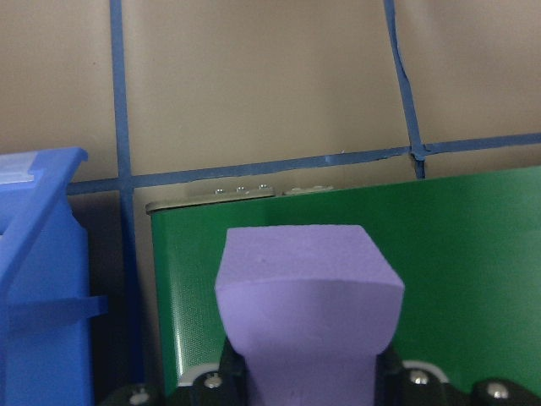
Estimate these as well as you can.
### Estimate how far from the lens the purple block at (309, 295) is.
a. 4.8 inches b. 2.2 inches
a

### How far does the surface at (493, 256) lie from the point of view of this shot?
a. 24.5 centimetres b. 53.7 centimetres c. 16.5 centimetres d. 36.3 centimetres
a

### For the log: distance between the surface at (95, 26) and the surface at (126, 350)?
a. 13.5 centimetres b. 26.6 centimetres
b

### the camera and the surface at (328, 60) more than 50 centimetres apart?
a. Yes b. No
b

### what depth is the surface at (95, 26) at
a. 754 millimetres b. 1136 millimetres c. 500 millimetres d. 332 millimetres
d

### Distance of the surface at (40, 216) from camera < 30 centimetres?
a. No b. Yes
b

